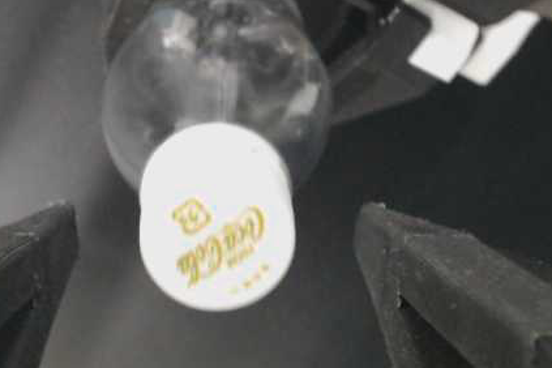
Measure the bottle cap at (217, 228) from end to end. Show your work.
True size ≈ 4.0 cm
Opposite edges: (217, 123), (217, 309)
Size in pixels = 309 - 123 = 186 px
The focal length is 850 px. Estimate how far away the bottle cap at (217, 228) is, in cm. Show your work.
Distance = focal length · true size / size in pixels = 850 · 4.0 / 186 = 18.3 cm
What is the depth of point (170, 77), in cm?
22.7
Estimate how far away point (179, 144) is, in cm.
17.9
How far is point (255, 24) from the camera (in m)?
0.236
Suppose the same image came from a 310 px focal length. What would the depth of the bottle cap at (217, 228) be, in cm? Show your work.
Distance = focal length · true size / size in pixels = 310 · 4.0 / 186 = 6.7 cm
